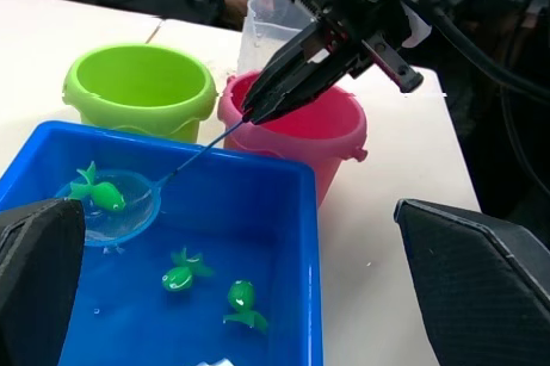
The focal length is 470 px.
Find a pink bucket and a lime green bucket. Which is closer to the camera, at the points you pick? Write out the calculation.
Pink bucket: pixel (319, 142), depth ≈ 31.2 cm
Lime green bucket: pixel (135, 88), depth ≈ 40.5 cm
Depths: 31.2 < 40.5
Answer: pink bucket
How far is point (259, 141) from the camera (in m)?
0.320
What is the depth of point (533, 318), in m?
0.061
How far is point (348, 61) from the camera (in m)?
0.293
